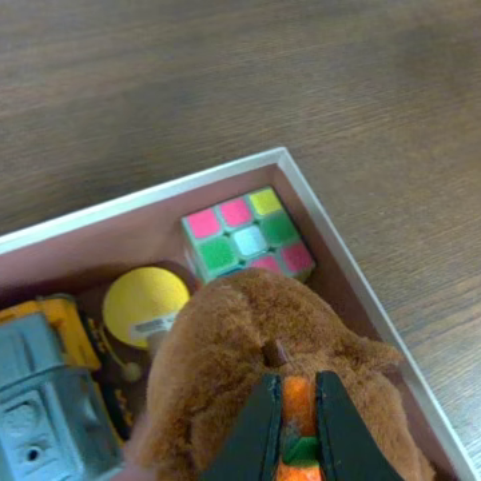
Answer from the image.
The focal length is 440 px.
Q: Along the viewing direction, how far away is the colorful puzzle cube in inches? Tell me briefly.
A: 9.5 inches.
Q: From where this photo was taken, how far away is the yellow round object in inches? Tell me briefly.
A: About 10.2 inches.
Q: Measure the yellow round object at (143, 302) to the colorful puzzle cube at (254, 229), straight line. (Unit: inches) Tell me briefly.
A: They're about 3.2 inches apart.
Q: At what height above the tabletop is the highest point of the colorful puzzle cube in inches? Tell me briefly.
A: It reaches 2.3 inches.
